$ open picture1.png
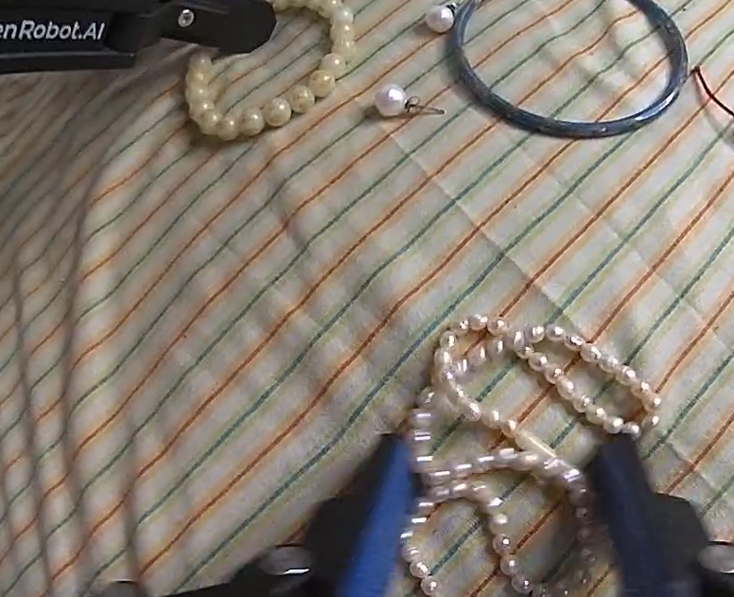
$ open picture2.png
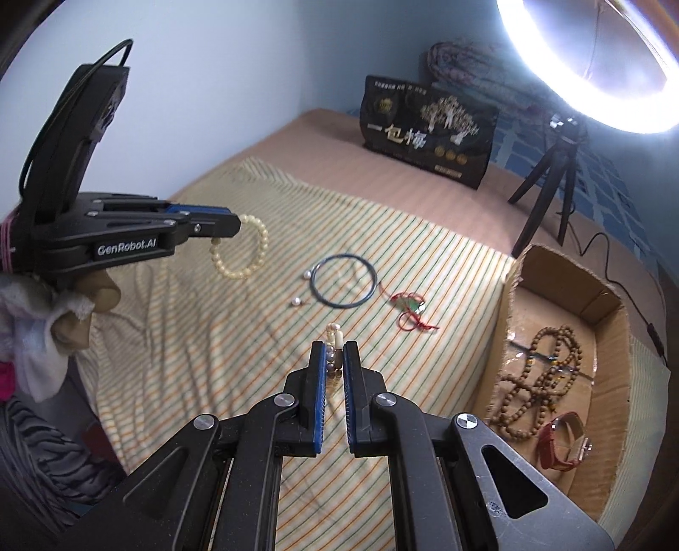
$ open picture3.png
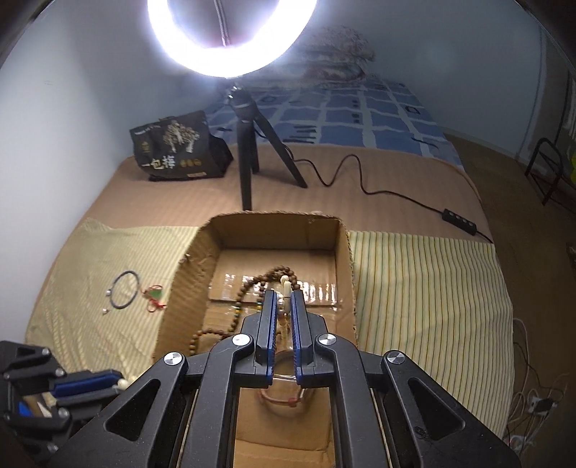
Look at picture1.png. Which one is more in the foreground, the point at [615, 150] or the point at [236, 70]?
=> The point at [615, 150]
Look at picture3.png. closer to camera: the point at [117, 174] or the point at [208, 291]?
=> The point at [208, 291]
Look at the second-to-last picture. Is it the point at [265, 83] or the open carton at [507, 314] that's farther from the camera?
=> The point at [265, 83]
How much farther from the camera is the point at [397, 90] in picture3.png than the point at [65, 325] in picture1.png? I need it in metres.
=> 0.670m
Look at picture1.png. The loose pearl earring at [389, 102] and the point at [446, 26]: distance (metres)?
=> 0.034m
